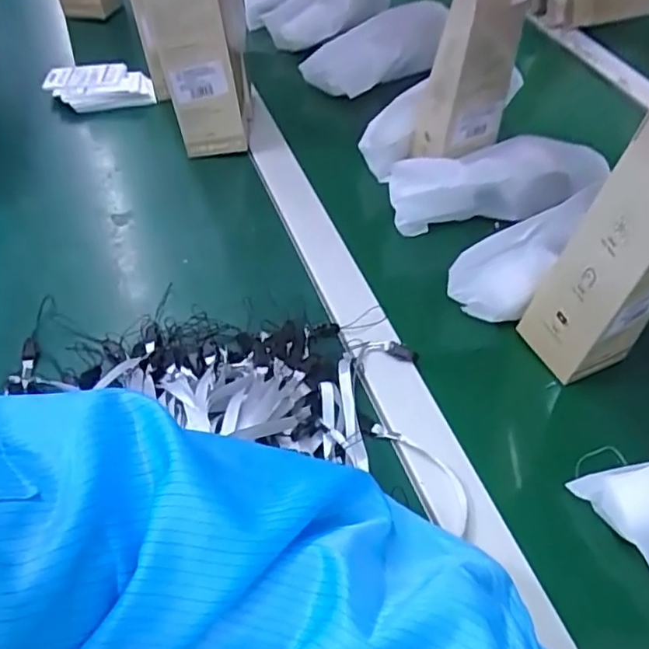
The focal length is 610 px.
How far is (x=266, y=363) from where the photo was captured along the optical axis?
43.5 centimetres

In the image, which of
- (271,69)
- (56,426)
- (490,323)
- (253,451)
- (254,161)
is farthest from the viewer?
(271,69)

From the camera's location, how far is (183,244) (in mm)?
570

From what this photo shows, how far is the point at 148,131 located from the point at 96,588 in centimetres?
60.5

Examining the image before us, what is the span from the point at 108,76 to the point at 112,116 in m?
0.094

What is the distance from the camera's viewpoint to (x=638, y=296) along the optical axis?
39.7cm

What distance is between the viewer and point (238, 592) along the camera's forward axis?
9.96 inches

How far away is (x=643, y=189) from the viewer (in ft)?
1.206

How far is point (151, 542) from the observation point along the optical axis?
0.249m

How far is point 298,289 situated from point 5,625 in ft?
1.109

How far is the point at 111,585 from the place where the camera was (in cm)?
24.7

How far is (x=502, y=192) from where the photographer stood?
0.580 meters

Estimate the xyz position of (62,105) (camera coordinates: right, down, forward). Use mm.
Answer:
(-308, -254, 737)

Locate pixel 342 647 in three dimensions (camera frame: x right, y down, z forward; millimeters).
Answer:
(7, 133, 236)

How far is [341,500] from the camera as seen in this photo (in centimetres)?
31.2

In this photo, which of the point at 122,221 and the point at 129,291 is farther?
the point at 122,221

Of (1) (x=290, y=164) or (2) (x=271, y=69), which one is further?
(2) (x=271, y=69)

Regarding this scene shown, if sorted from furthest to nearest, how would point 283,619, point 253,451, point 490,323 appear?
point 490,323
point 253,451
point 283,619

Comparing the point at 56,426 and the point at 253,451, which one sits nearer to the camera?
the point at 56,426

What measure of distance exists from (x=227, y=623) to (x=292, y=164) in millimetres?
544

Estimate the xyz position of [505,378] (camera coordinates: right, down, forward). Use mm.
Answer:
(154, 47, 522)

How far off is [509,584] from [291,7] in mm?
890

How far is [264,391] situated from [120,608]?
0.615 ft
